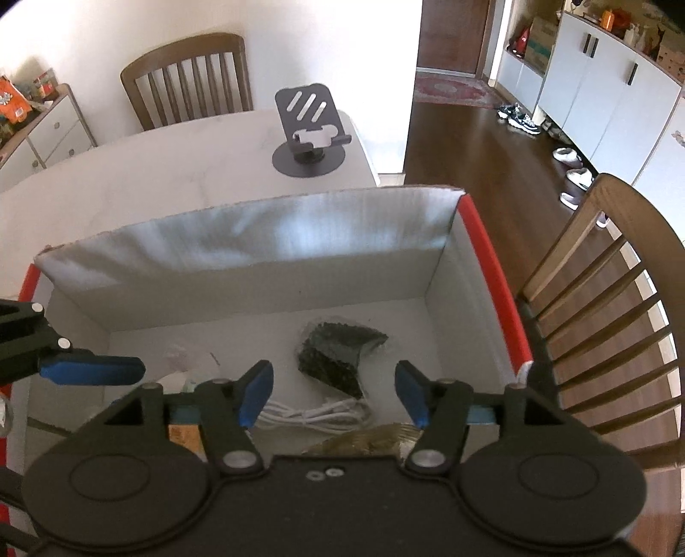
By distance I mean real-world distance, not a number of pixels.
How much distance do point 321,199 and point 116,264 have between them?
13.2 cm

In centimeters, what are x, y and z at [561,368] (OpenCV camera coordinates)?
(43.9, 14.6, 49.8)

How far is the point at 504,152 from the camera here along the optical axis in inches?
61.71

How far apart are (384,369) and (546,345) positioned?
509 millimetres

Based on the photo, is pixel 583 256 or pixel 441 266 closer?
pixel 441 266

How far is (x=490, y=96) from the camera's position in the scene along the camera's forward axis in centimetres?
194.4

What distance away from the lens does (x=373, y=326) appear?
0.229 metres

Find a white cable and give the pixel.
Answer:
[316, 414]

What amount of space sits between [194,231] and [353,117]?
3.611 feet

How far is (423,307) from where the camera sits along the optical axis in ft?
0.767

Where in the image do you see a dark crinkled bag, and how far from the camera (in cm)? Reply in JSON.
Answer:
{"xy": [338, 354], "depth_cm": 18.9}

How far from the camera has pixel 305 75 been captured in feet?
2.921

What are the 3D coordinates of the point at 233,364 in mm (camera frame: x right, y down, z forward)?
(-73, 51, 217)

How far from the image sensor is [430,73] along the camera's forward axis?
82.35 inches

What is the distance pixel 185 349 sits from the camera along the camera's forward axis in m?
0.222

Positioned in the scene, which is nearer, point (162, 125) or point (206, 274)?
point (206, 274)

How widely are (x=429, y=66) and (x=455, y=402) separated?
287.3cm

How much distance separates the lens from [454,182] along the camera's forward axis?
4.655 feet
